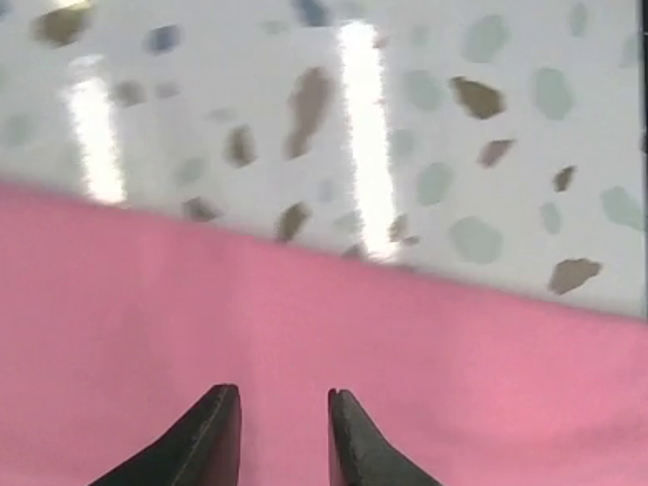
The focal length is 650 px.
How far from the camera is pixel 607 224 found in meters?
0.241

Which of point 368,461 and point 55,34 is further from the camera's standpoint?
point 55,34

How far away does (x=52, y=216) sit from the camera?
0.211 metres

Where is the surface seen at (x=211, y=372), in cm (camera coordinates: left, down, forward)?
(3.9, 4.5, 22.3)

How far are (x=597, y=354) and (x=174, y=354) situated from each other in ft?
0.517

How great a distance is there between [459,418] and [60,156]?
0.550ft

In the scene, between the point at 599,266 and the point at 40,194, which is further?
the point at 599,266

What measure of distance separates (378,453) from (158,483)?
1.34 inches

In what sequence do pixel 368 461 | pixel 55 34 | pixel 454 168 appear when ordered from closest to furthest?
pixel 368 461 → pixel 55 34 → pixel 454 168

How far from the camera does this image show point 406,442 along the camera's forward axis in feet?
0.774

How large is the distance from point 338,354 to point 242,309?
38mm

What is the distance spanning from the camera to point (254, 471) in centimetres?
22.7

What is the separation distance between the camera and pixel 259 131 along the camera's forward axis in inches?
8.63

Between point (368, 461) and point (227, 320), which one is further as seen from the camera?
point (227, 320)

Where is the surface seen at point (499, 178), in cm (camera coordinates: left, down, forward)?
(-6.2, -2.3, 23.3)

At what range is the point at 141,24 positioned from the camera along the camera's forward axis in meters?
0.211

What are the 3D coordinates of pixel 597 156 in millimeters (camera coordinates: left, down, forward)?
(-99, -31, 238)

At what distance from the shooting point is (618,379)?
0.246 meters

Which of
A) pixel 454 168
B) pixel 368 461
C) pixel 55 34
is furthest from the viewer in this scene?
pixel 454 168

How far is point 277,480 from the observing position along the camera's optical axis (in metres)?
0.229

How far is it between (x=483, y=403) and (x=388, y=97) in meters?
0.117

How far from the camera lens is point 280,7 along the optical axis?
8.55 inches

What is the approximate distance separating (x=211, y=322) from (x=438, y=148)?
99 millimetres
